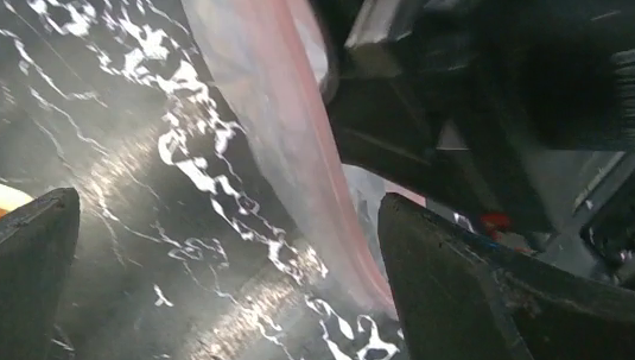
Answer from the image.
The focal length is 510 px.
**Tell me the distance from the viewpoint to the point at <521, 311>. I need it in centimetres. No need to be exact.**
About 8 centimetres.

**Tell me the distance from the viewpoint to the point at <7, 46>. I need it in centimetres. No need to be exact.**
About 31 centimetres.

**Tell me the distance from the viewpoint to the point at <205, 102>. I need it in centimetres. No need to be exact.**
About 35 centimetres.

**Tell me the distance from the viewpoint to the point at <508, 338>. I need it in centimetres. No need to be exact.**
About 9 centimetres.

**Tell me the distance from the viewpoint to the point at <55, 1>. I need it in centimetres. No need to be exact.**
About 33 centimetres.

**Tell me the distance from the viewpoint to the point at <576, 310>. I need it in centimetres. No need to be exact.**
About 7 centimetres.

